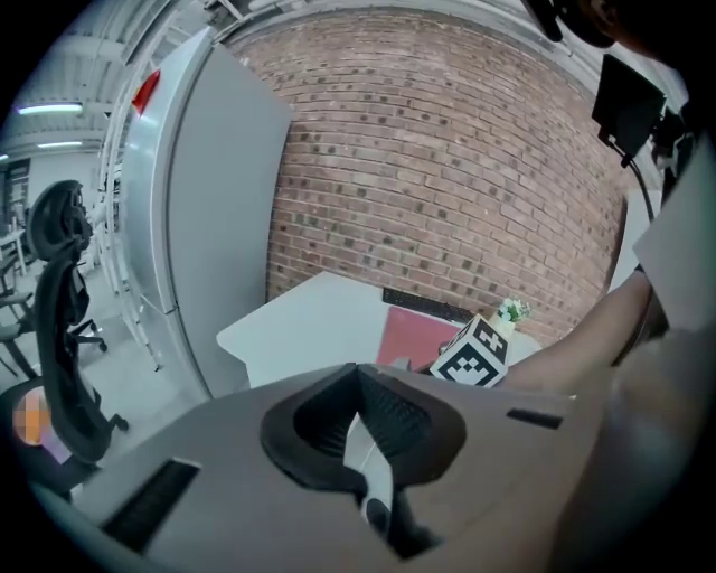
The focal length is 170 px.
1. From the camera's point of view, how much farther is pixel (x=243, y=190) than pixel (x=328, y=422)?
Around 44.8 centimeters
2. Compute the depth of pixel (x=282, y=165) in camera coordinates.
Around 70.9 centimeters
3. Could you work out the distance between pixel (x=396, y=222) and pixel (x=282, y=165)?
Around 64.2 centimeters
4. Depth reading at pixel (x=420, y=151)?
Around 58.0 centimeters
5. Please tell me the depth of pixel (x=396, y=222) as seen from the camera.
Around 70.0 centimeters
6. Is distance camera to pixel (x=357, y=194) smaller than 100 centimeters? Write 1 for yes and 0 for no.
1
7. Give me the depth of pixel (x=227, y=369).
Around 66.7 centimeters
